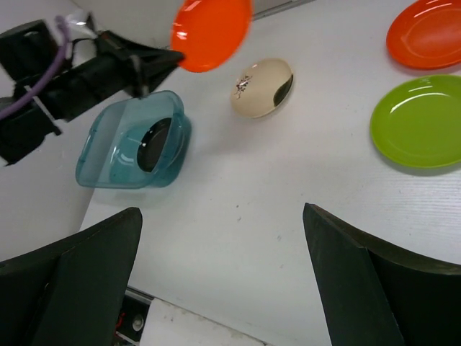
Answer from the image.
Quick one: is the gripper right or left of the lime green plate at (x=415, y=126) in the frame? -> left
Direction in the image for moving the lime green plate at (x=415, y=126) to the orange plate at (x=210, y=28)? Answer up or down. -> up
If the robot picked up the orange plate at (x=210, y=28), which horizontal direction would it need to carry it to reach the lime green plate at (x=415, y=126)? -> right
